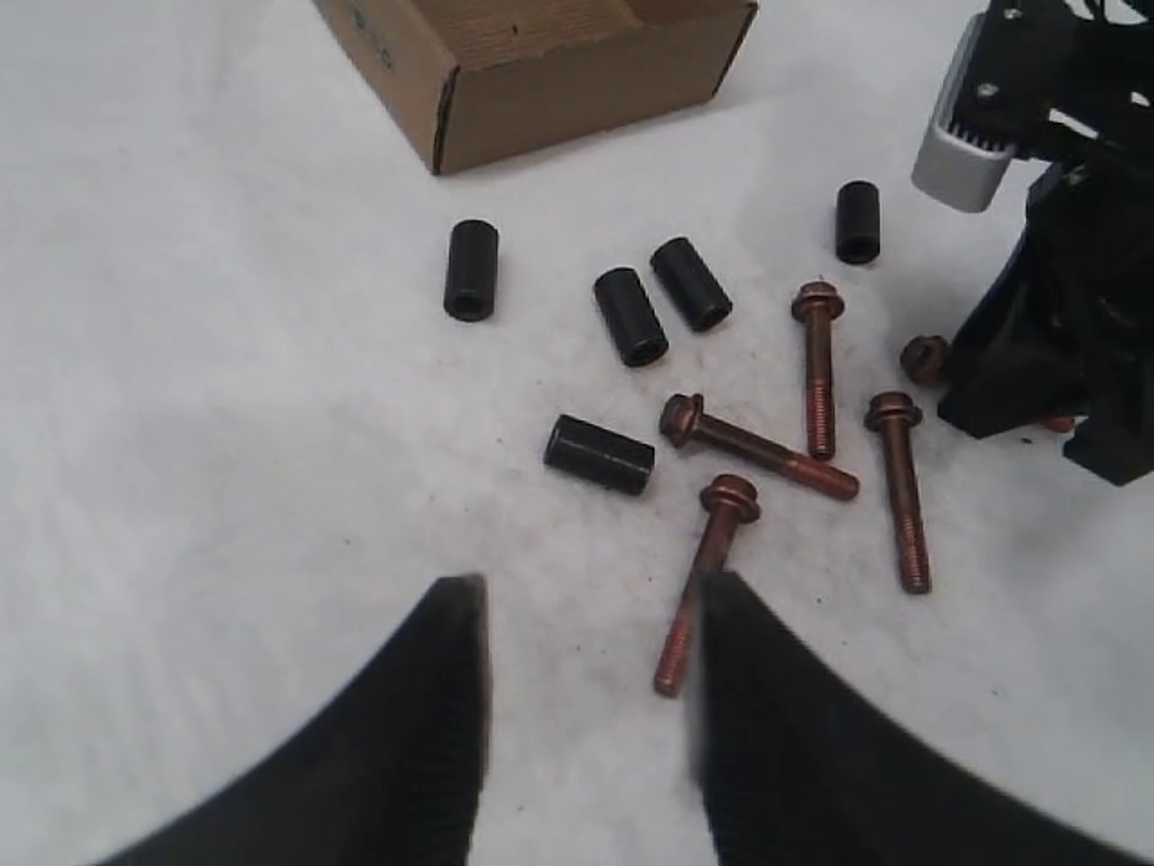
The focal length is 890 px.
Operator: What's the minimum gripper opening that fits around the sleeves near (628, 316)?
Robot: ~0.018 meters
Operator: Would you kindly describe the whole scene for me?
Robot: Several flanged bolts and short cylindrical sleeves are scattered across a pale surface, with part of a cardboard box at the top. A piece of robotic equipment reaches in from the right, near some of the bolts. Two blurry gripper fingers are visible at the bottom of the view.
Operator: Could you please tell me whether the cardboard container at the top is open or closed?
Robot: Open at the top
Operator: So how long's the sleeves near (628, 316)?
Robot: ~0.036 meters
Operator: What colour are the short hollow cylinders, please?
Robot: Black
